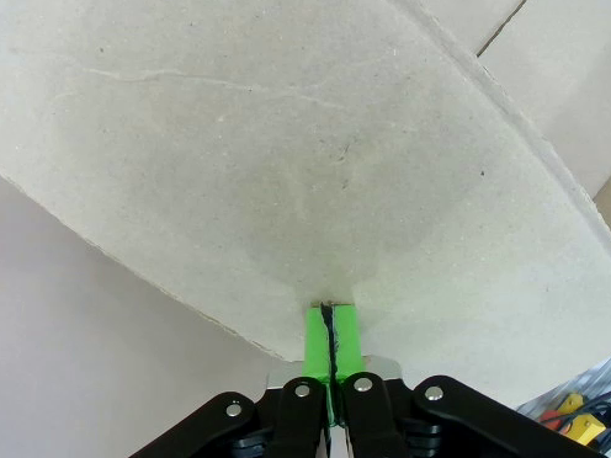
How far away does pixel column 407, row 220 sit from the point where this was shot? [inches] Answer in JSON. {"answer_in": 4.9}
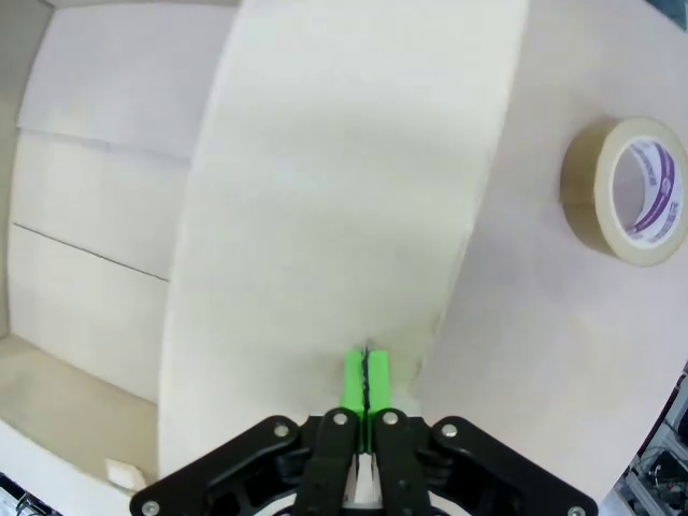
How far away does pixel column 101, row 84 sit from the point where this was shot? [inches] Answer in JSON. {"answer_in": 9.7}
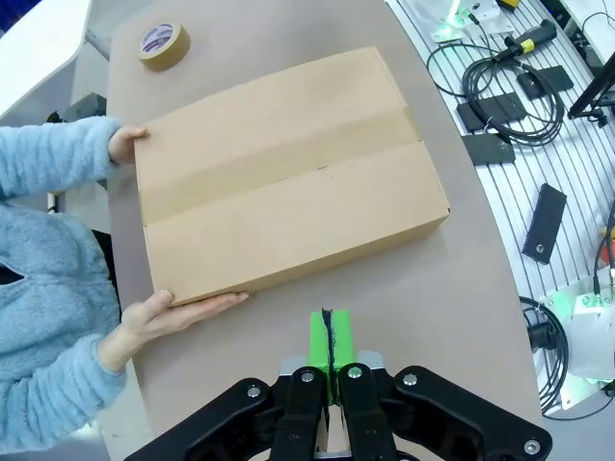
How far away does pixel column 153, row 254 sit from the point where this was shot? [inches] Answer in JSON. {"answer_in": 16.2}
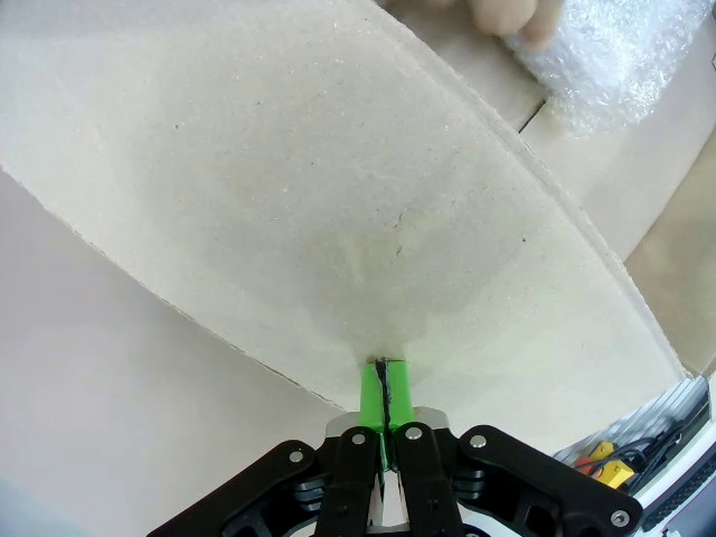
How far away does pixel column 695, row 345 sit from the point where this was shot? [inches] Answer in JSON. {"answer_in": 6.4}
